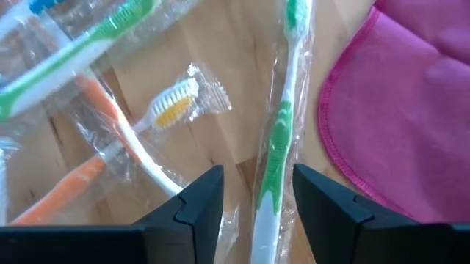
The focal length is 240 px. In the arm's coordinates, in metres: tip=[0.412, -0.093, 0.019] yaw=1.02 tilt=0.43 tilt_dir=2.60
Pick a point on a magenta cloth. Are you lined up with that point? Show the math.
Magenta cloth: at (393, 105)
Going straight down, the gripper lands at: (259, 167)
Offset right in the image: about 0.078 m
Offset up in the image: about 0.035 m
Image right, in the arm's axes = (cos(yaw), sin(yaw)) = (cos(1.02), sin(1.02)) = (0.523, 0.852)
Image up, in the arm's axes = (-sin(yaw), cos(yaw)) = (-0.852, 0.523)
Move = offset right * image right + offset up * image up = 0.078 * (0.523, 0.852) + 0.035 * (-0.852, 0.523) = (0.011, 0.085) m
Goal = tip + move = (0.412, -0.093) + (0.011, 0.085) = (0.423, -0.008) m
Length of the move = sqrt(0.011^2 + 0.085^2) = 0.086 m
Lined up (within 0.02 m)? 0.086 >= 0.02, so no
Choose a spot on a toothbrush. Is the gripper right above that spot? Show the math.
Toothbrush: at (54, 72)
Going straight down, the gripper lands at: (259, 167)
Offset right in the image: about -0.103 m
Offset up in the image: about 0.047 m
Image right, in the arm's axes = (cos(yaw), sin(yaw)) = (cos(1.02), sin(1.02)) = (0.523, 0.852)
Image up, in the arm's axes = (-sin(yaw), cos(yaw)) = (-0.852, 0.523)
Move = offset right * image right + offset up * image up = -0.103 * (0.523, 0.852) + 0.047 * (-0.852, 0.523) = (-0.094, -0.063) m
Goal = tip + move = (0.412, -0.093) + (-0.094, -0.063) = (0.318, -0.156) m
Length of the move = sqrt((-0.094)^2 + (-0.063)^2) = 0.113 m
Lined up (within 0.02 m)? 0.113 >= 0.02, so no
